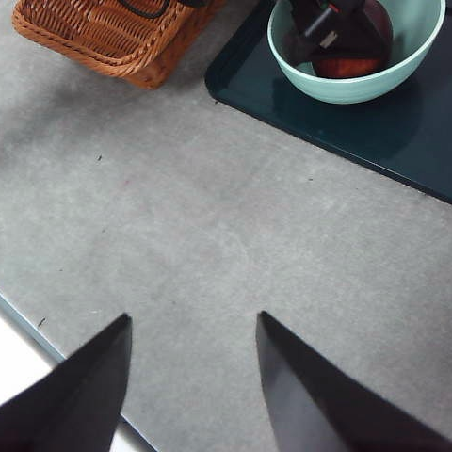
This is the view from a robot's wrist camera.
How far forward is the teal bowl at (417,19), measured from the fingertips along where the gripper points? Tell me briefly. About 243 millimeters, forward only.
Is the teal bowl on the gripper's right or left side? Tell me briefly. Right, that's it.
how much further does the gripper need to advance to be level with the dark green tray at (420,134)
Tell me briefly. Approx. 216 millimeters.
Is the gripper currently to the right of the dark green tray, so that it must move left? no
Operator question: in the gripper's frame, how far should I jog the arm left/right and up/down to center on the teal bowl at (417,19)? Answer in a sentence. Move 166 millimeters right and 100 millimeters up.
